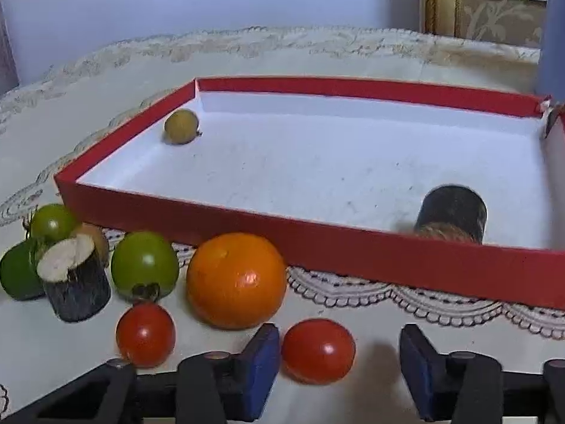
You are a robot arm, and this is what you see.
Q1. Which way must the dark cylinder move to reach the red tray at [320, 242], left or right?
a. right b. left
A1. b

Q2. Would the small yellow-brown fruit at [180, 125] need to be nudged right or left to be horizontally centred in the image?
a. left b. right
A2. b

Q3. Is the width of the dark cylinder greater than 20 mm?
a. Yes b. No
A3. a

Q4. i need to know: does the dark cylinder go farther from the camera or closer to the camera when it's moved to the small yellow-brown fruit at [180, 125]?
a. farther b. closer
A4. a

